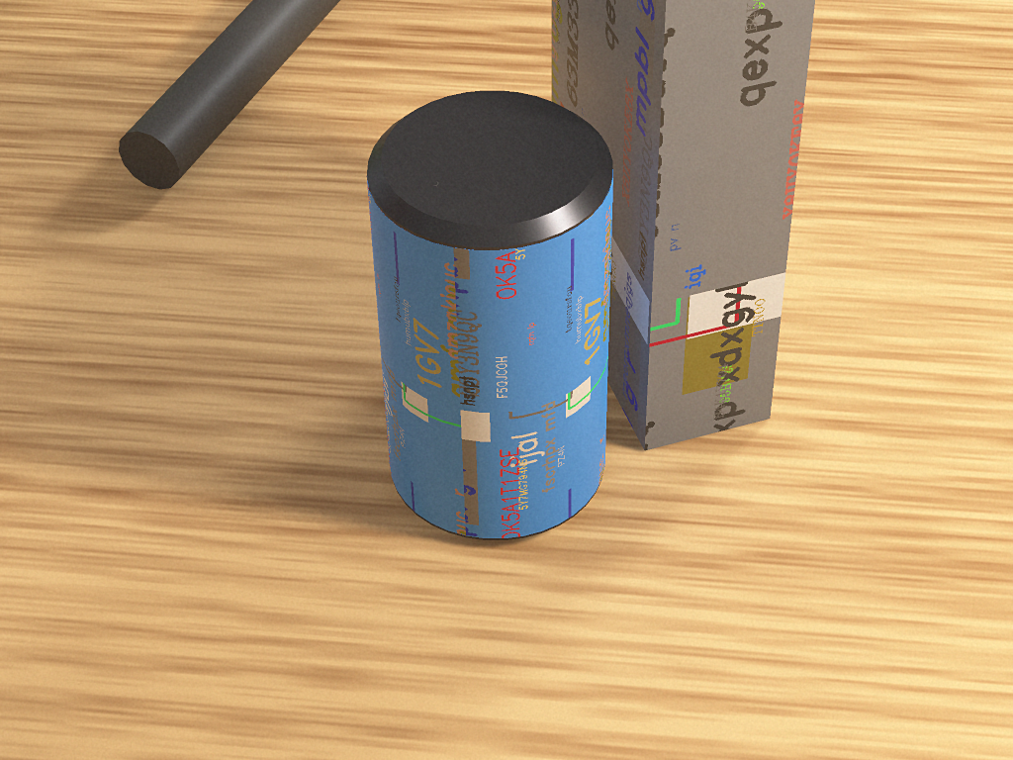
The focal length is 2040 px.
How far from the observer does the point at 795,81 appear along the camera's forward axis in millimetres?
550

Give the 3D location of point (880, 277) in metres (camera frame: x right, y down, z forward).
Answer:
(0.127, -0.035, 0.690)

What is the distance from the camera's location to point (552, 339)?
0.552 metres

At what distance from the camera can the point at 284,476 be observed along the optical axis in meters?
0.628

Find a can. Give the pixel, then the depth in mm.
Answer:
[493, 310], 539 mm

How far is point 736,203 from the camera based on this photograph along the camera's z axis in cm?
57.4

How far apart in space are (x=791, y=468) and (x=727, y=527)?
32 mm

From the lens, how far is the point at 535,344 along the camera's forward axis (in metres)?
0.550

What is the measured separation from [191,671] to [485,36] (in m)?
0.318

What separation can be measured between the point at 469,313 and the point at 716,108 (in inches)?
3.40

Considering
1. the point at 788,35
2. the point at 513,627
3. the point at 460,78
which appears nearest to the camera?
the point at 788,35

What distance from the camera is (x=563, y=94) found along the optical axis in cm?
62.6

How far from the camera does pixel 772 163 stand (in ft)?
1.863

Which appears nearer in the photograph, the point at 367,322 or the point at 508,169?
the point at 508,169

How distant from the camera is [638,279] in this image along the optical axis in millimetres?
596

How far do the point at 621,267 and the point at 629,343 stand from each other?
2.5 centimetres

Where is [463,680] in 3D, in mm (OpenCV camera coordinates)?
(-12, 84, 572)

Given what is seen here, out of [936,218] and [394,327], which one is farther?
[936,218]
